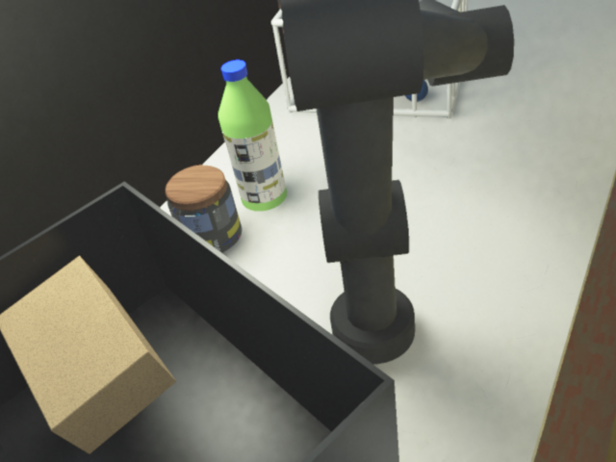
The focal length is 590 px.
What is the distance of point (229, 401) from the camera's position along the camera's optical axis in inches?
24.13

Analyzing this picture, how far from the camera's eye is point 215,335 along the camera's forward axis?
2.231 feet

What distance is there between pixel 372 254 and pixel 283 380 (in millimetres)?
167

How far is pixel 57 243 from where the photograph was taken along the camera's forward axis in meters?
0.609

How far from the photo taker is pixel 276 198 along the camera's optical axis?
2.735ft

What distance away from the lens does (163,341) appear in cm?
68.3

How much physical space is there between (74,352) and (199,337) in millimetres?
199

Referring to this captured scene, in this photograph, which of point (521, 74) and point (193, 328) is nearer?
point (193, 328)

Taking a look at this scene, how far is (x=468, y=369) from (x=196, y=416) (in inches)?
11.09

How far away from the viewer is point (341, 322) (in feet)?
2.068

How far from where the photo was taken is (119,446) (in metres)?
0.590

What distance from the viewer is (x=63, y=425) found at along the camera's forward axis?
46.4cm

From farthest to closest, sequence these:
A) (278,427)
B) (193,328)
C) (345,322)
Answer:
(193,328) > (345,322) > (278,427)

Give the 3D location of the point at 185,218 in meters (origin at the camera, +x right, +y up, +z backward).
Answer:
(-0.154, 0.016, -0.733)

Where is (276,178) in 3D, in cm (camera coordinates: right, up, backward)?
(-4.3, 7.3, -81.6)

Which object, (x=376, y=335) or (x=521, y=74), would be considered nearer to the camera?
(x=376, y=335)

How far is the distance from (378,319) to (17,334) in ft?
1.133
